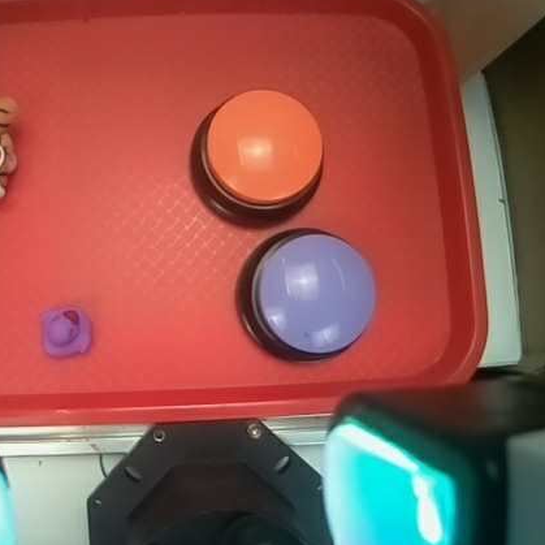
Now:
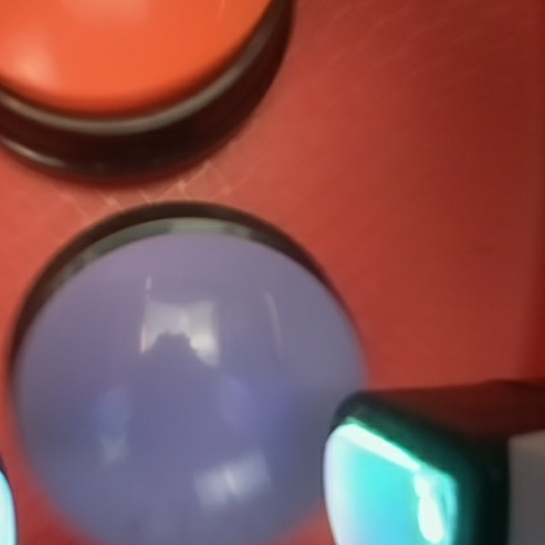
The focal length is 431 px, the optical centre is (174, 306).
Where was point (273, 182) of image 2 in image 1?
[327, 217]
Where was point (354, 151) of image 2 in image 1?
[357, 200]
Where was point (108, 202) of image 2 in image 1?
[264, 233]
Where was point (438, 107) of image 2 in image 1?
[389, 177]
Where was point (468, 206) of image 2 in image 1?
[409, 214]
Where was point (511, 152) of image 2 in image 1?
[425, 189]
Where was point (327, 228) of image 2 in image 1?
[351, 232]
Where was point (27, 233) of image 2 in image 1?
[235, 249]
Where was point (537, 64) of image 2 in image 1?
[434, 148]
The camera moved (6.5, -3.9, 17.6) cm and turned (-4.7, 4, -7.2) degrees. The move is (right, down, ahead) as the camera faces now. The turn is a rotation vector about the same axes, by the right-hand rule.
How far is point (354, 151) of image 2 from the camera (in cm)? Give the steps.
Same point in image 1: (357, 200)
Lens distortion: small
Corrected for the turn = (357, 200) rotated by (4.7, -4, 7.2) degrees = (340, 187)
Parallax in y = 187 - 151 = 36 px
Pixels from centre = 187 - 306 = -119 px
Depth = (focal length * move down - pixels from centre * move ahead) / parallax = (431 * (-3.9) - (-119) * 17.6) / 36 = (-1680.9 - (-2094.4)) / 36 = 413.5 / 36 = 11.5 cm
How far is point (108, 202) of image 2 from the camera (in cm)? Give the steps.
Same point in image 1: (264, 233)
Lens distortion: small
Corrected for the turn = (264, 233) rotated by (4.7, -4, 7.2) degrees = (245, 207)
Parallax in x = 245 - 108 = 137 px
Pixels from centre = 245 - 174 = 71 px
Depth = (focal length * move right - pixels from centre * move ahead) / parallax = (431 * 6.5 - 71 * 17.6) / 137 = (2801.5 - 1249.6) / 137 = 1551.9 / 137 = 11.3 cm
